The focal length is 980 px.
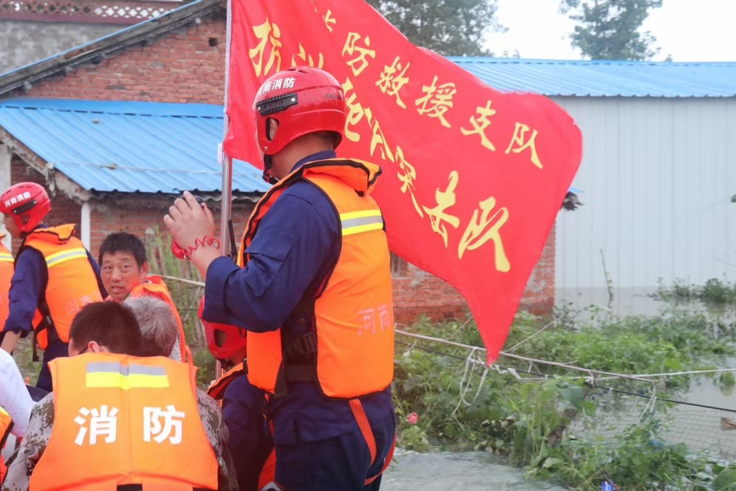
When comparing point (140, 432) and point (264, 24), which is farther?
point (264, 24)

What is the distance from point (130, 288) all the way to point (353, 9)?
7.03ft

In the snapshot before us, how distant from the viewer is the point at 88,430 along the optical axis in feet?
8.25

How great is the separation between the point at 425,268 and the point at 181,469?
1.86m

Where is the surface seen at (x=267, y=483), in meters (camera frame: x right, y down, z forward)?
(-0.31, 0.73, 3.04)

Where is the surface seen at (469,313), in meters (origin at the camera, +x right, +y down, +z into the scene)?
(1.54, 1.04, 15.27)

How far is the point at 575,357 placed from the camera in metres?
11.0

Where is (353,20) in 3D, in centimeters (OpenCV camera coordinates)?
(-7, -105, 458)

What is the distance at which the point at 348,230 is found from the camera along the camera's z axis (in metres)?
3.01

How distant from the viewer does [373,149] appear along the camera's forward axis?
4442mm

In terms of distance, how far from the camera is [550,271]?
51.8 ft

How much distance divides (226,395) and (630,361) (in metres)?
8.47

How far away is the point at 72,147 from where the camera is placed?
44.7 feet

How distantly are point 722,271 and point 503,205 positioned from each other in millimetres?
16734

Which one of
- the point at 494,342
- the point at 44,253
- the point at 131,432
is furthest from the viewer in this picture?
the point at 44,253

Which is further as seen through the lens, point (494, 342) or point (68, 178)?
point (68, 178)

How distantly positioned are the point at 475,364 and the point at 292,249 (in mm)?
6204

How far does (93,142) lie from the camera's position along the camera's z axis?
558 inches

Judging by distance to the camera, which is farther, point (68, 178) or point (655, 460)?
point (68, 178)

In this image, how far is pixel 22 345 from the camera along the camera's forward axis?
12516 millimetres

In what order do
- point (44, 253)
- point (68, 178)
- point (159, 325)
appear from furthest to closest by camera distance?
point (68, 178) > point (44, 253) > point (159, 325)

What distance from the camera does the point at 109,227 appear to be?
12.9 metres

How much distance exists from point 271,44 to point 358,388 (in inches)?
77.9
